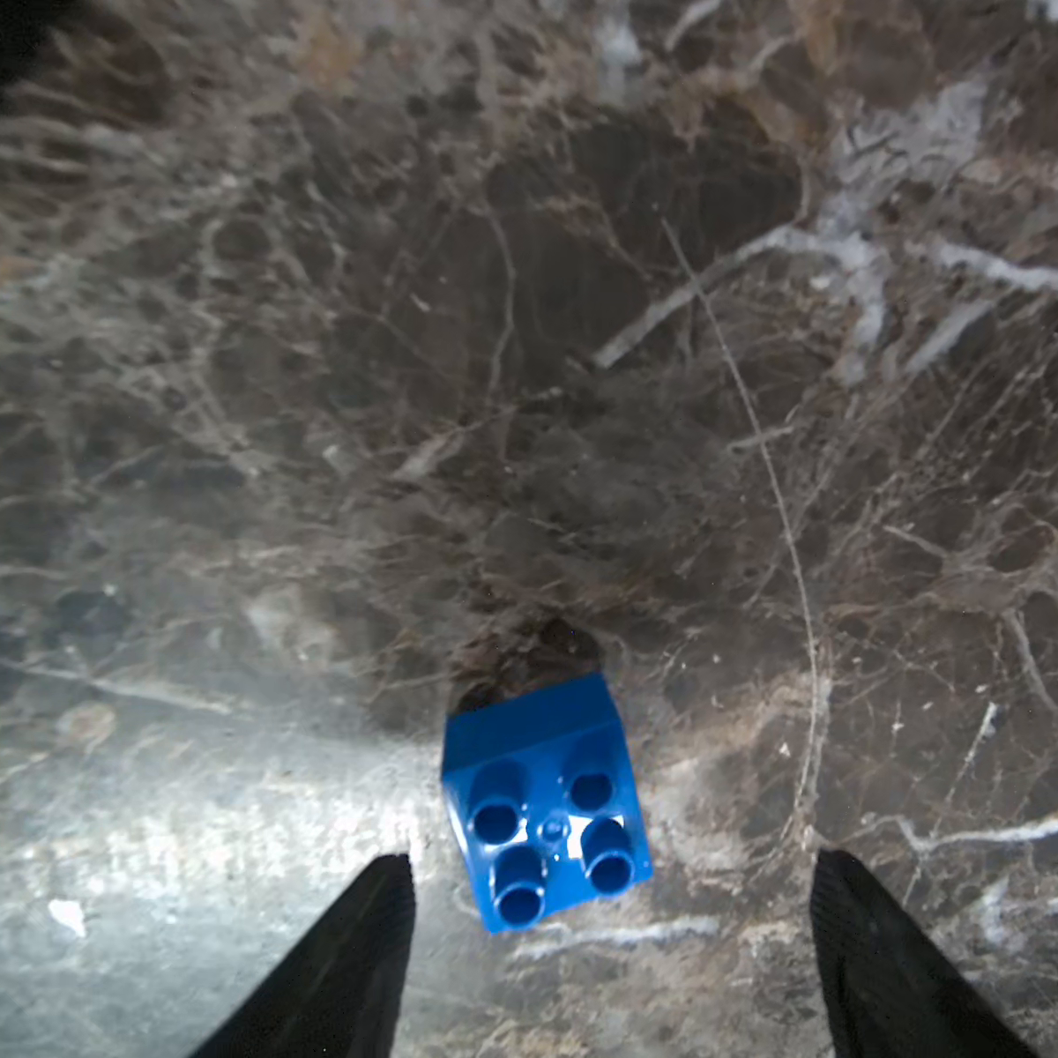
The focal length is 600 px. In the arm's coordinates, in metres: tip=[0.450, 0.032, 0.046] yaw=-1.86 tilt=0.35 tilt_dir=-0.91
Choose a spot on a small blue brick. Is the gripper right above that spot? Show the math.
Small blue brick: pixel (537, 773)
Going straight down, the gripper lands at: (595, 845)
Error right in the image ≈ -0.010 m
Error up in the image ≈ 0.013 m
Image right, in the arm's axes = (cos(yaw), sin(yaw)) = (cos(-1.86), sin(-1.86)) = (-0.285, -0.958)
Image up, in the arm's axes = (-sin(yaw), cos(yaw)) = (0.958, -0.285)
Move = error right × image right + error up × image up = -0.010 × (-0.285, -0.958) + 0.013 × (0.958, -0.285) = (0.015, 0.006) m
Goal = tip + move = (0.450, 0.032) + (0.015, 0.006) = (0.465, 0.038) m
Distance to move = √(0.015² + 0.006²) = 0.016 m
Lined up (within 0.02 m)? 0.016 < 0.02, so yes
